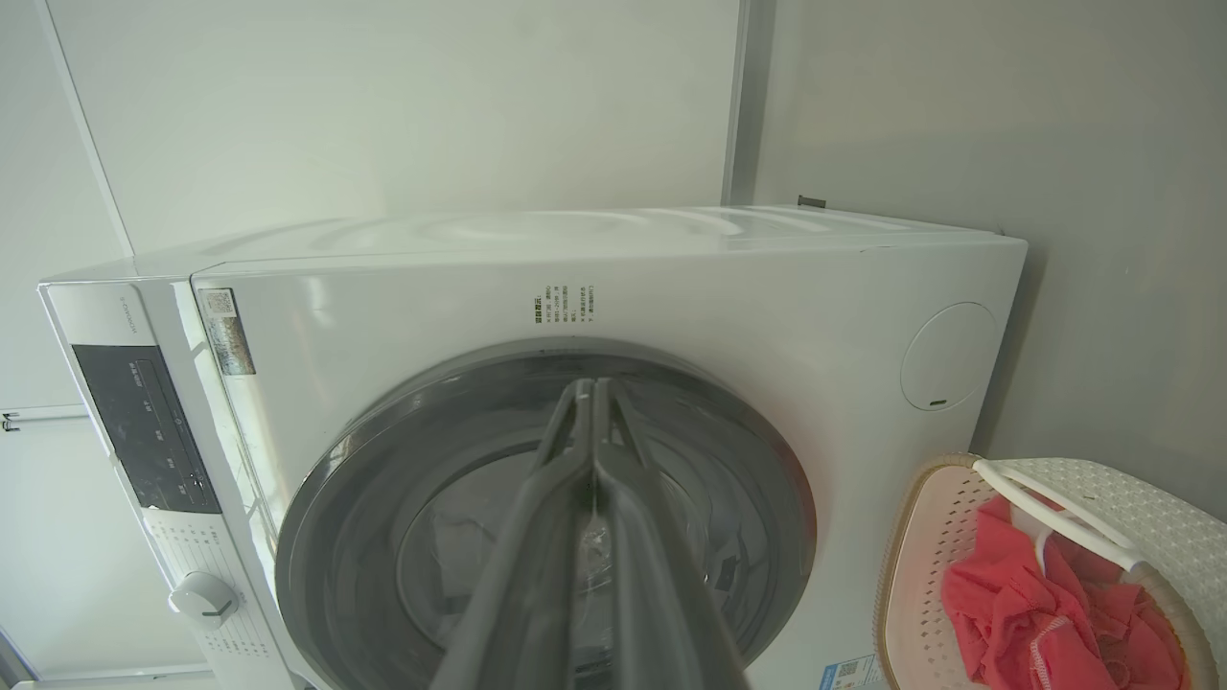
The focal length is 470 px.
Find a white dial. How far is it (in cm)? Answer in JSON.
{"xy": [202, 600], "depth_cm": 43.5}
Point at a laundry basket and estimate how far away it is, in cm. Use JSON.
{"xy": [914, 631], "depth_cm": 48.2}
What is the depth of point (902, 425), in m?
0.470
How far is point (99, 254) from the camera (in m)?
0.766
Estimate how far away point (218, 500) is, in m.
0.415
